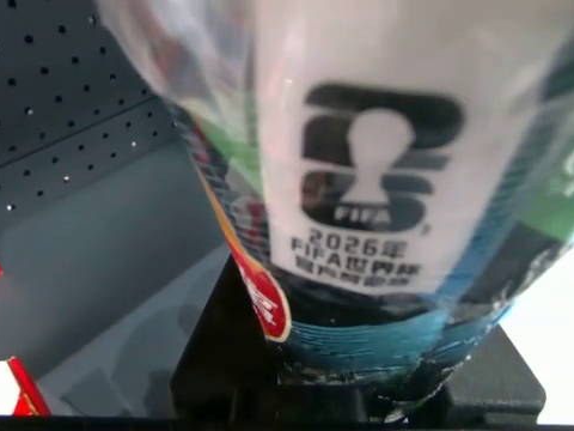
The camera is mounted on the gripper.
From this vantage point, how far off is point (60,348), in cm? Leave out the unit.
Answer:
26.5
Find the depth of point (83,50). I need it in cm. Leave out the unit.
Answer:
32.1
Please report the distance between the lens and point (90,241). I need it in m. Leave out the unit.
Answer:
0.333
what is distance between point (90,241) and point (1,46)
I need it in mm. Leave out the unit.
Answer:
154
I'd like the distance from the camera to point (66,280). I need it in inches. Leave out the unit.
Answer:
12.0
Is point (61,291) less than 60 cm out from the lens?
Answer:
Yes
